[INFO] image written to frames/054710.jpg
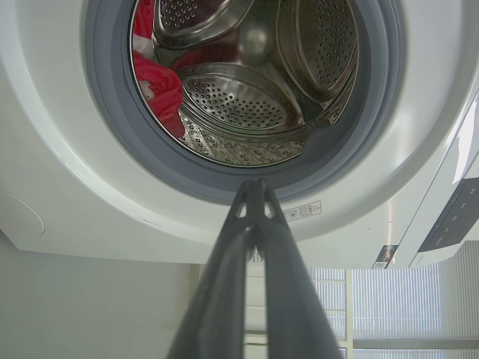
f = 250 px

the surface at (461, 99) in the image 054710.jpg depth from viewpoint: 0.23 meters
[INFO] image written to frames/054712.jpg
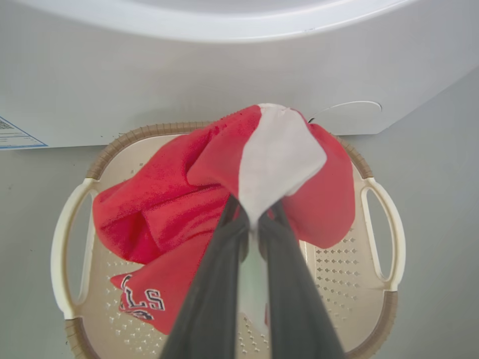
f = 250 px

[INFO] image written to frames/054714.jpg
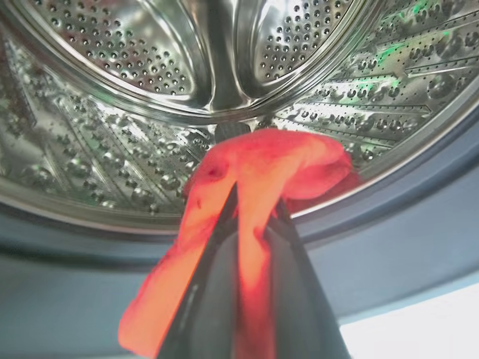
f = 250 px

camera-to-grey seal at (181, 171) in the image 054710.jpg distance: 0.37 meters
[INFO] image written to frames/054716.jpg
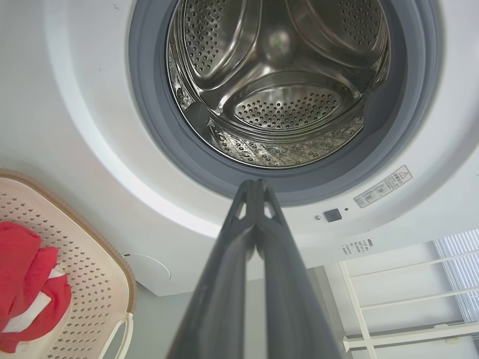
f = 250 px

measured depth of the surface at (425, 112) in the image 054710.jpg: 0.26 meters
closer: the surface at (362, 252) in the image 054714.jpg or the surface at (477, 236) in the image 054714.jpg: the surface at (477, 236) in the image 054714.jpg
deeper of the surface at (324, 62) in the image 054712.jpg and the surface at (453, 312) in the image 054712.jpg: the surface at (453, 312) in the image 054712.jpg
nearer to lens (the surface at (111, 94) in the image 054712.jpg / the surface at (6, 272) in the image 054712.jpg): the surface at (111, 94) in the image 054712.jpg
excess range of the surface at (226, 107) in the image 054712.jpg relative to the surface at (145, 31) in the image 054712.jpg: 0.10 meters
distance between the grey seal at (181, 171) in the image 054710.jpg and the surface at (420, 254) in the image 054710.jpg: 0.41 meters
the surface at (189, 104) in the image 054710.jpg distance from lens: 0.70 meters
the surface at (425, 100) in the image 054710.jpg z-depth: 0.25 meters
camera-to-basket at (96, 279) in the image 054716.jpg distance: 0.44 meters
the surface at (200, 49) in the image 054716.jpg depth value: 0.65 meters
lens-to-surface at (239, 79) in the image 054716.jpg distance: 0.69 meters
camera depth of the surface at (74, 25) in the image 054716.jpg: 0.27 meters
